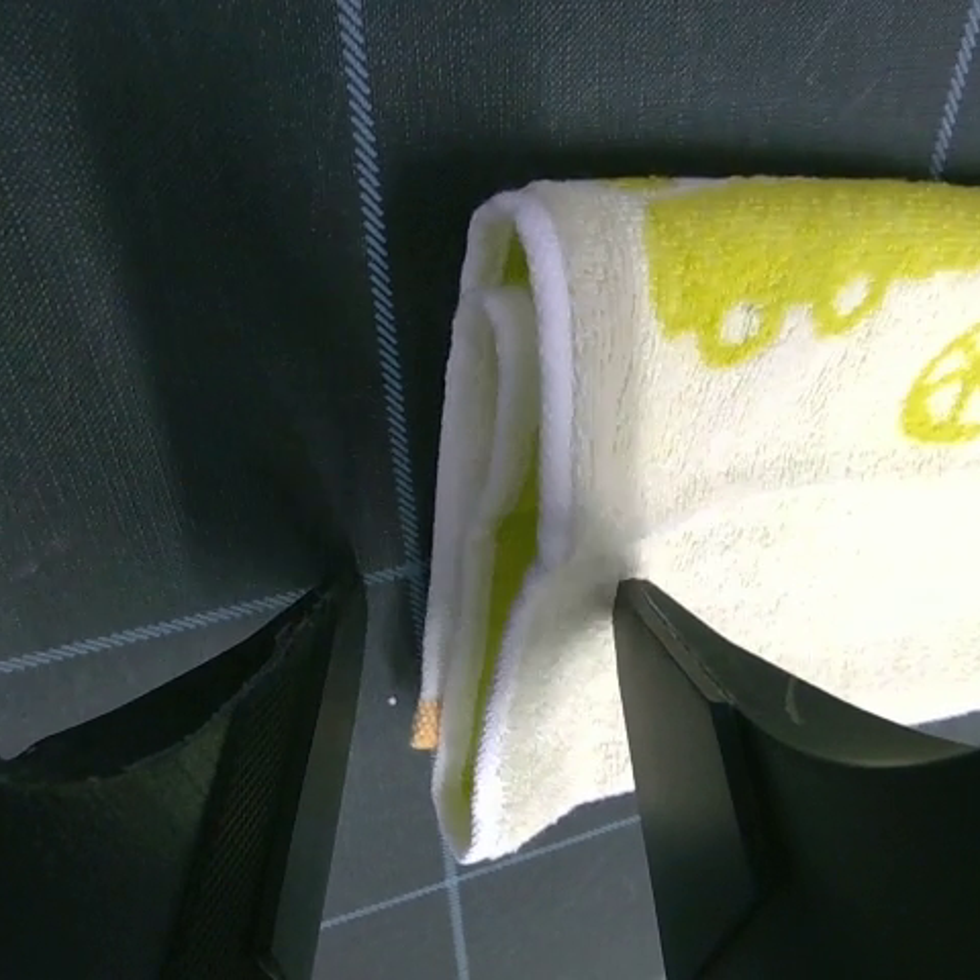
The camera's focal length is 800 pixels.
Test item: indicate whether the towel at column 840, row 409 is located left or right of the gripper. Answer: Right.
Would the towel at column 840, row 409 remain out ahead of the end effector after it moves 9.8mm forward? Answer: Yep.
